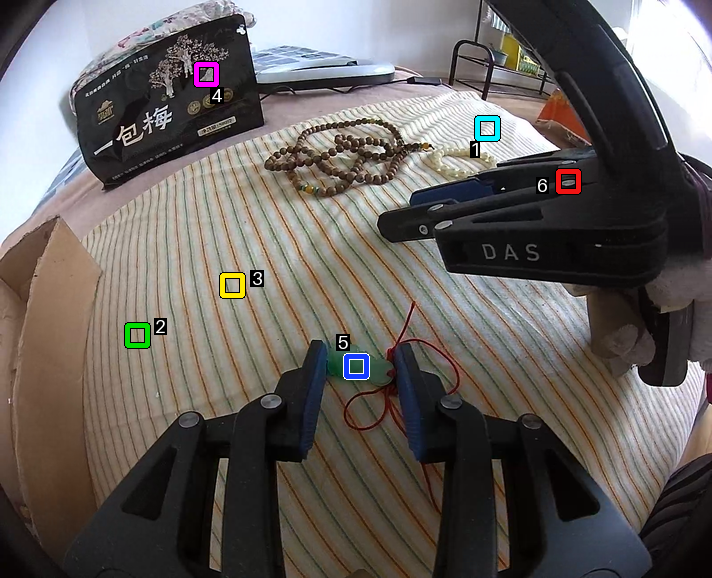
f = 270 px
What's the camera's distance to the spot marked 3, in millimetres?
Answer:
Roughly 142 mm from the viewpoint.
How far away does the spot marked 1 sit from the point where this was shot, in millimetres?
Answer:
It's roughly 265 mm from the lens.
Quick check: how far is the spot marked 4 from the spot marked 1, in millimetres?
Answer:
Around 333 mm.
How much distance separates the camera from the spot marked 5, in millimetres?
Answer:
I'd say 116 mm.
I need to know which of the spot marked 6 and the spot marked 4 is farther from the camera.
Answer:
The spot marked 4 is the more distant one.
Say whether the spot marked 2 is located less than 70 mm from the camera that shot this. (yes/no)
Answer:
no
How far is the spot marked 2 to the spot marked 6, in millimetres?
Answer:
Straight line: 228 mm.
